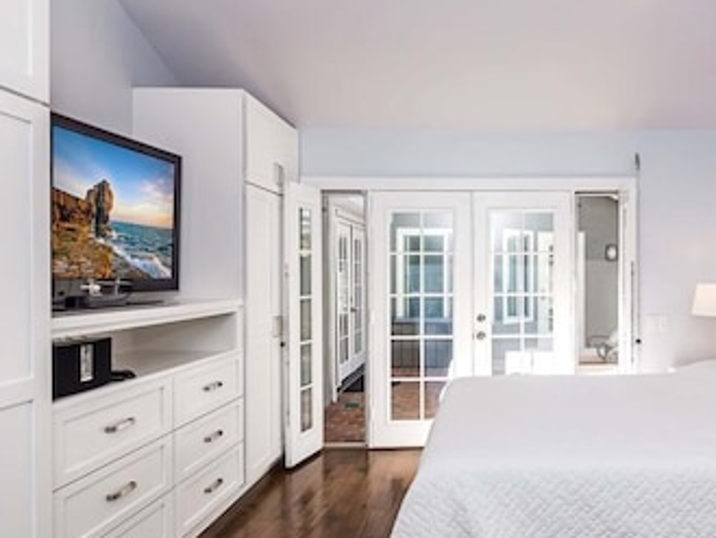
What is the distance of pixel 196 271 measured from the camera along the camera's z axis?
11.0 feet

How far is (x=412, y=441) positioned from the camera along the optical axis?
13.2 ft

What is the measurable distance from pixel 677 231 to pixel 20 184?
371cm

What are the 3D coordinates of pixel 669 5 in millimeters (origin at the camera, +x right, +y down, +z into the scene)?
(1681, -1428, 2680)

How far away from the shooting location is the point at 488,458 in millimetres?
1684

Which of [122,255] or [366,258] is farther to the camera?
[366,258]

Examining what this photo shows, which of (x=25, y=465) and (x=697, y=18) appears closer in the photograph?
(x=25, y=465)

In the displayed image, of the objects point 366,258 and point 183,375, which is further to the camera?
point 366,258

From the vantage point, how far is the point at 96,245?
2.56 m

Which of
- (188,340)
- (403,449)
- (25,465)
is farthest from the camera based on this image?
(403,449)

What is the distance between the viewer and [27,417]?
1892 millimetres

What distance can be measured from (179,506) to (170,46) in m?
2.54

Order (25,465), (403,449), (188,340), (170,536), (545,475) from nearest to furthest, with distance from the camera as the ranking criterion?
(545,475) → (25,465) → (170,536) → (188,340) → (403,449)

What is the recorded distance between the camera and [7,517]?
5.99 feet

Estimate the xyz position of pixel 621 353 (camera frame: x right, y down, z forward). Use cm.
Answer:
(196, 63, 377)

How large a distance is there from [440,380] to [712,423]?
232 centimetres

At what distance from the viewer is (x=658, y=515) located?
1.50 metres

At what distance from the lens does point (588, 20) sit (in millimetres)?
2857

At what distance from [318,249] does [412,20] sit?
1.69 m

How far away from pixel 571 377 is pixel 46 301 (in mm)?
2167

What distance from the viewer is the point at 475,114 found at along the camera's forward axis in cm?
374

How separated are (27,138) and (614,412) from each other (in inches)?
85.5

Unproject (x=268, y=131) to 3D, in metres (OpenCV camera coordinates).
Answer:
(-0.48, -0.83, 3.59)
